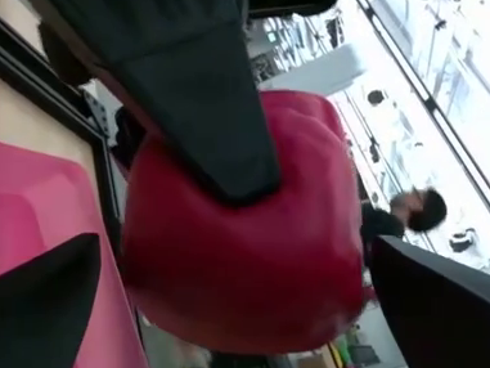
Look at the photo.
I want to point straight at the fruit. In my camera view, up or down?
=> Up.
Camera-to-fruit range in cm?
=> 7.8cm.
